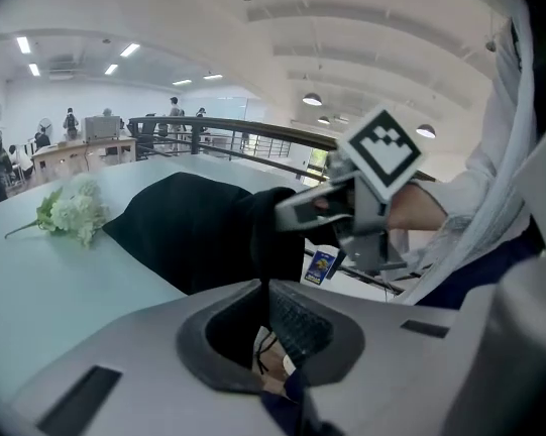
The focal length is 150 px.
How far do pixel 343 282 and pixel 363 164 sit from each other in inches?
49.51

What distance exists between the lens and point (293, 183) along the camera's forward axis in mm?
741

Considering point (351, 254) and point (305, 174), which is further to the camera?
point (305, 174)

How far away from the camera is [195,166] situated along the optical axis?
2.089 feet

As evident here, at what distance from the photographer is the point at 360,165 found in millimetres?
112

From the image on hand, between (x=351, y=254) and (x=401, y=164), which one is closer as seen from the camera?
(x=401, y=164)

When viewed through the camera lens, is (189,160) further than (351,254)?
Yes

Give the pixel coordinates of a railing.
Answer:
(240,131)

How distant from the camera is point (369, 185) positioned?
11.6 centimetres

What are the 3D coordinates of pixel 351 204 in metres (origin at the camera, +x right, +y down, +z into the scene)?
(0.077, -0.013, 0.141)

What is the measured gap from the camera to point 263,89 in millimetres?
3570

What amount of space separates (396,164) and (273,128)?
88.2 cm

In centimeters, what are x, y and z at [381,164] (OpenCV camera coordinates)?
(9.0, -4.3, 10.6)

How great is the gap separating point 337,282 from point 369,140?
1.226 meters

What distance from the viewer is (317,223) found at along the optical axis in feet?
0.498

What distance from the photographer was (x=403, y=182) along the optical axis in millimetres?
103

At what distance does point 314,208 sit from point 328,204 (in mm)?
15

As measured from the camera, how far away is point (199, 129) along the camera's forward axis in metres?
1.088
